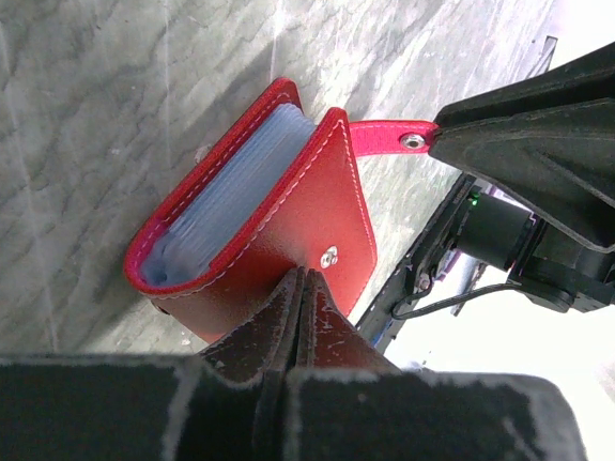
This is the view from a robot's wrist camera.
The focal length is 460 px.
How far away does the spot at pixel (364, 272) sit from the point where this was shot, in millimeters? The spot at pixel (364, 272) sits about 200 millimeters away.
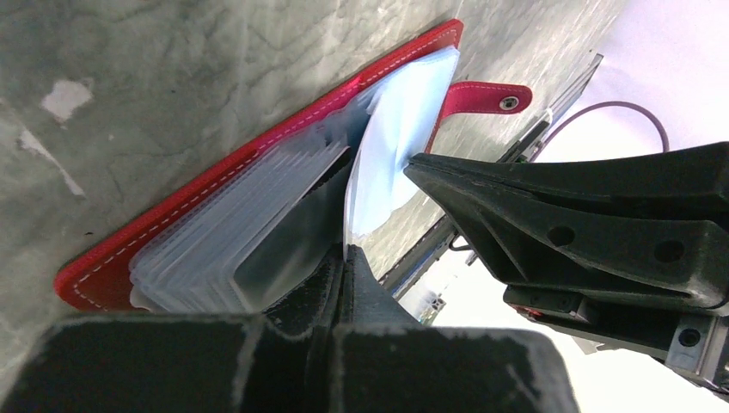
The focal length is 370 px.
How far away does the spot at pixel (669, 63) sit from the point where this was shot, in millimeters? The spot at pixel (669, 63) sits about 525 millimeters away.
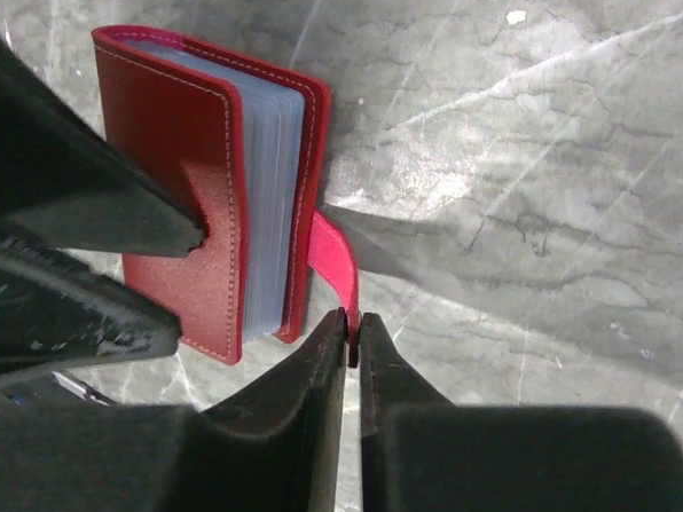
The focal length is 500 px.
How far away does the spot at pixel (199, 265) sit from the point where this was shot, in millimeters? The spot at pixel (199, 265) sits about 170 millimeters away.
